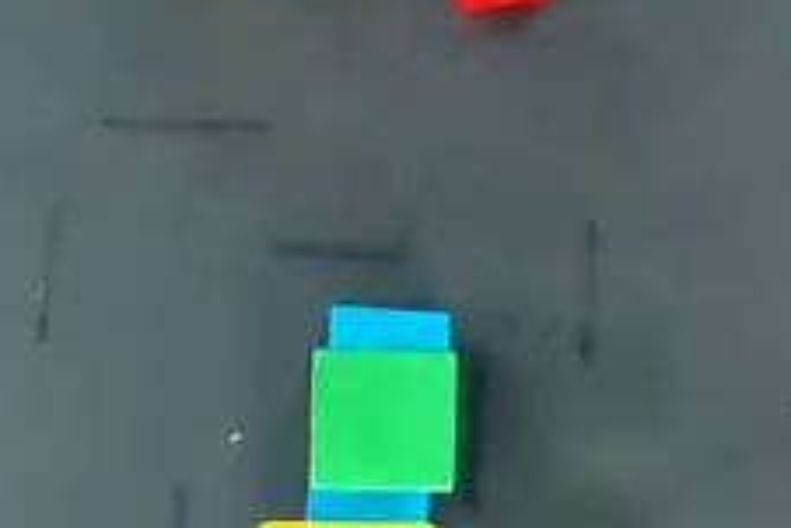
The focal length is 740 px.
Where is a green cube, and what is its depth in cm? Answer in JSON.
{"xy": [386, 417], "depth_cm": 15.2}
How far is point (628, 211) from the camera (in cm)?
21.7
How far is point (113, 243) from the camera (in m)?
0.21
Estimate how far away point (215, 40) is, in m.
0.22
